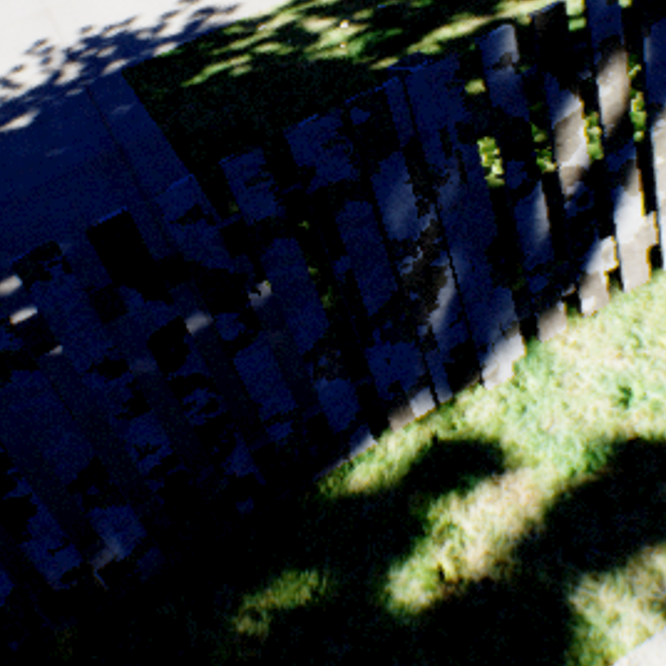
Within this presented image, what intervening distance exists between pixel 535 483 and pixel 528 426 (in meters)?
0.22

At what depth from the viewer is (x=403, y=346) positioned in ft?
8.91

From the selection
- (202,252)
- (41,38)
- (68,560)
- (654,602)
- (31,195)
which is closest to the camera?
(202,252)

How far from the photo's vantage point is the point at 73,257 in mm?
4552

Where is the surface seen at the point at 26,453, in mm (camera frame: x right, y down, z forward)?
(-1279, 466, 3481)

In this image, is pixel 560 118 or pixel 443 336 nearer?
pixel 560 118

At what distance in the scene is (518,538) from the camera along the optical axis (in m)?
2.59

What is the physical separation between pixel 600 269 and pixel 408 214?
0.90 metres

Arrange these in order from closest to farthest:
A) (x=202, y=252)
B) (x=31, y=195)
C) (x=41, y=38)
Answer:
(x=202, y=252), (x=31, y=195), (x=41, y=38)

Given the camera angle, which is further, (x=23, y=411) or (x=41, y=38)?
(x=41, y=38)

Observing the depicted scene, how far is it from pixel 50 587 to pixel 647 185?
2.83 metres

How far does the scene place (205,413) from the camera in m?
2.52

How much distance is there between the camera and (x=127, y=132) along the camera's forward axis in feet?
18.5

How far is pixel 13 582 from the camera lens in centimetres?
257

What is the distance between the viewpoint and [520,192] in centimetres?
257

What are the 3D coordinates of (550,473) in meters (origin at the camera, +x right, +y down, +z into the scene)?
(0.70, 0.42, 2.71)

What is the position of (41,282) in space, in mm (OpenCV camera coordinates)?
(-750, -143, 2055)

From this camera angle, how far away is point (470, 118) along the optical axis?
233 centimetres

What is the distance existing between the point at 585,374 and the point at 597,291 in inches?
12.1

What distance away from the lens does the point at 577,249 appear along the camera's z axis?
2.82m

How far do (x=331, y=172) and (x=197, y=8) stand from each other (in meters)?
6.07

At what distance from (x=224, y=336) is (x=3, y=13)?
915 cm

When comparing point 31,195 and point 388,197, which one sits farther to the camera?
point 31,195
